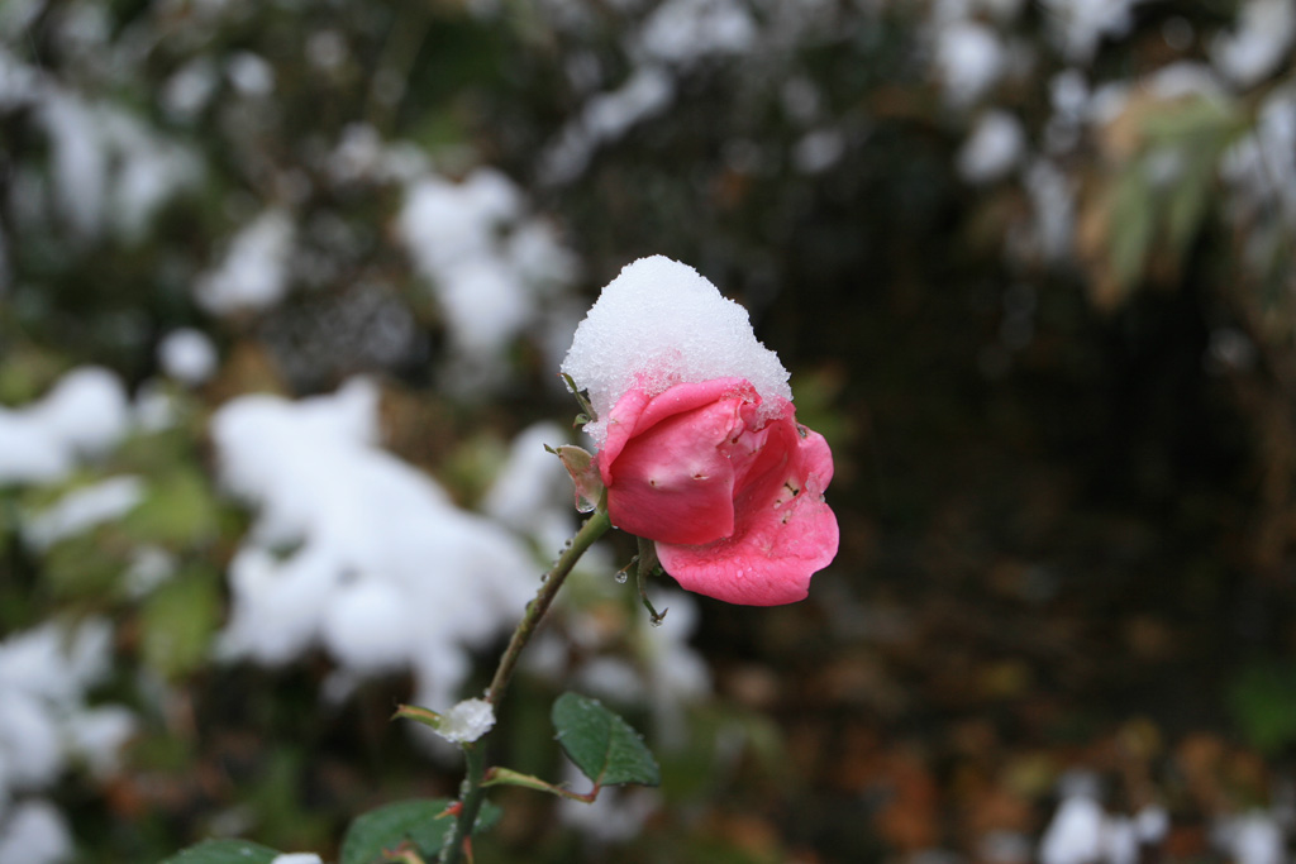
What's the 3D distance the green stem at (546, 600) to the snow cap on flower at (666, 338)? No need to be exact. Around 6cm.
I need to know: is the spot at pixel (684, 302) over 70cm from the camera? No.
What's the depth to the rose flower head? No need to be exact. Around 24cm.
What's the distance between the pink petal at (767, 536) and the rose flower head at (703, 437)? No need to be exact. Around 3cm.
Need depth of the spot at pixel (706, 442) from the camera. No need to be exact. Around 24cm.
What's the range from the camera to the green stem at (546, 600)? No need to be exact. Around 24cm.
